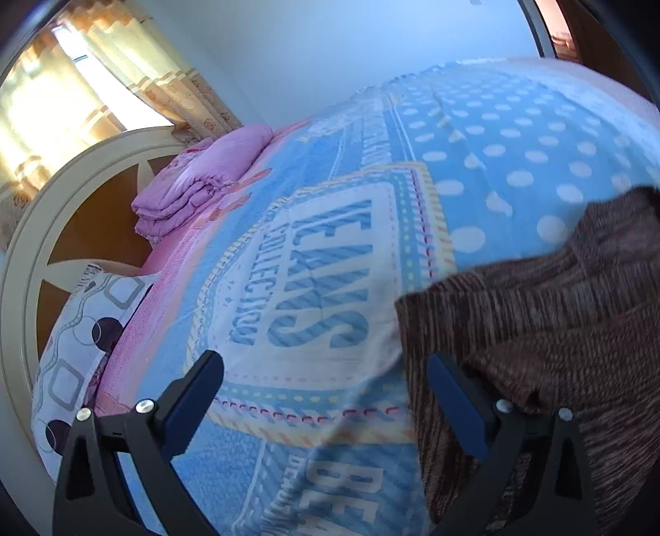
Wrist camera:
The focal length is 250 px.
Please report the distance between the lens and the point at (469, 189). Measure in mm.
about 203 mm

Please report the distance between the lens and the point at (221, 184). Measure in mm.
about 650 mm

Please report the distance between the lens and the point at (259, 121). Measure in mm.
about 1718 mm

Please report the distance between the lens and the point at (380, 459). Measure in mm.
about 110 mm

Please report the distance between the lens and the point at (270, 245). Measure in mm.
about 315 mm

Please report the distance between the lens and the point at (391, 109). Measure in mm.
about 461 mm

